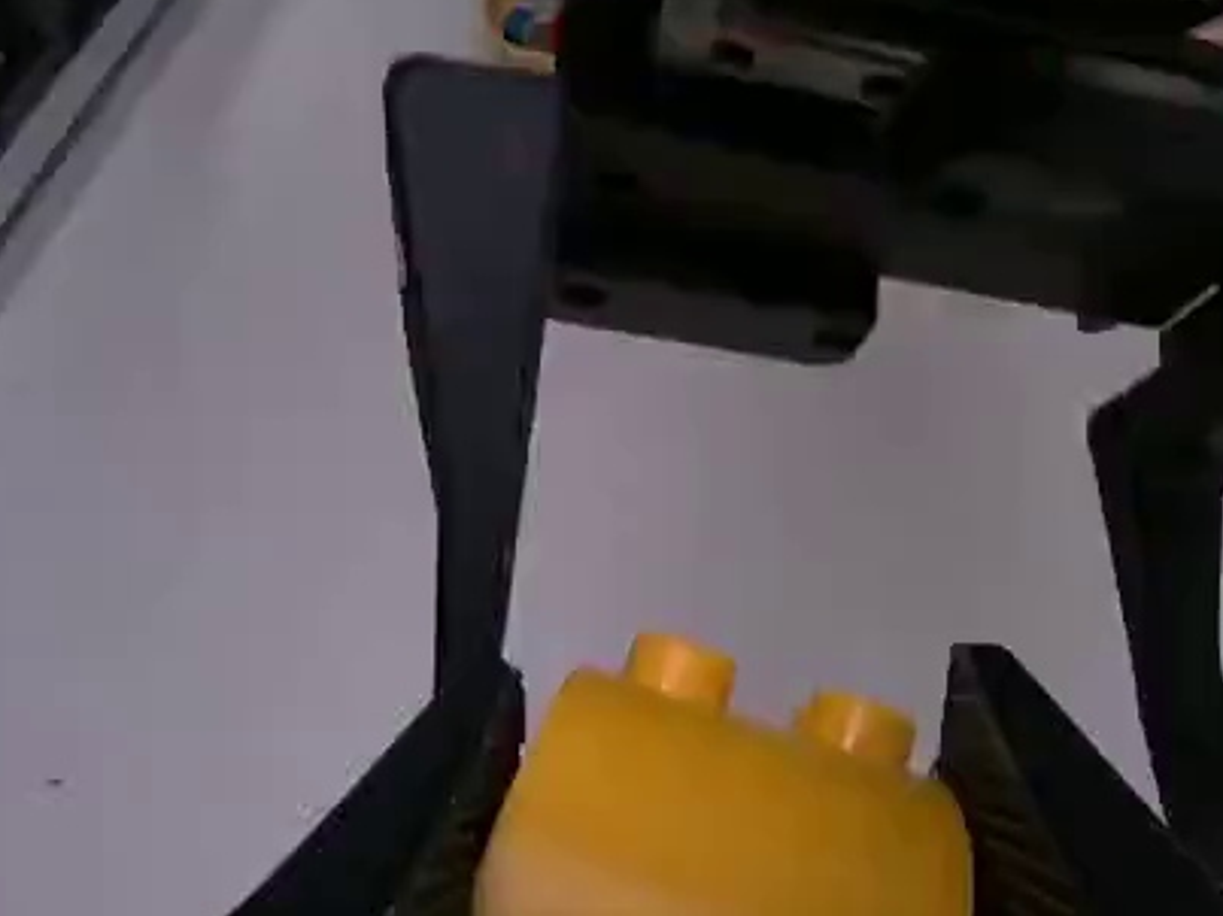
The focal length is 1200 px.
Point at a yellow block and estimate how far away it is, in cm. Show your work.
Location: (684, 847)
Edge pixels: (504, 809), (962, 831)
Apparent size = sqrt((962 - 504)^2 + (831 - 809)^2) = 459 px
True size ≈ 3.2 cm
Distance from the camera = focal length * true size / apparent size = 1200 * 3.2 / 459 = 8.4 cm
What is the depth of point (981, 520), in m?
0.367
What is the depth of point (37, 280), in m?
0.409
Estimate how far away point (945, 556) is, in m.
0.359
